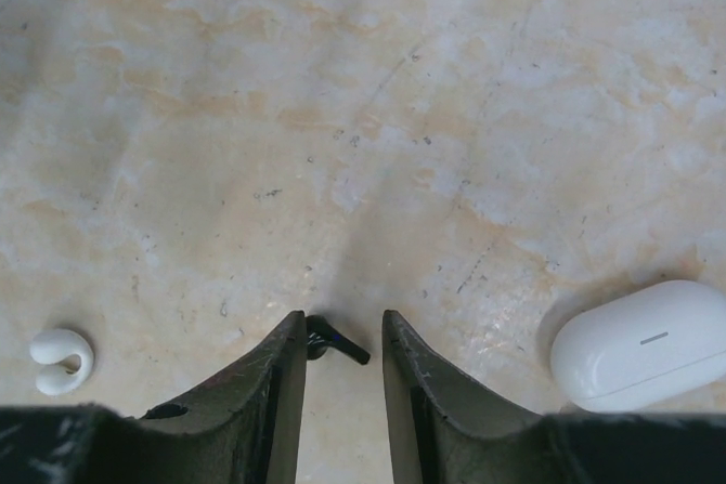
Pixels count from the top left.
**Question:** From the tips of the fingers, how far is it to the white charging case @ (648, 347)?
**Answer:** roughly 108 mm

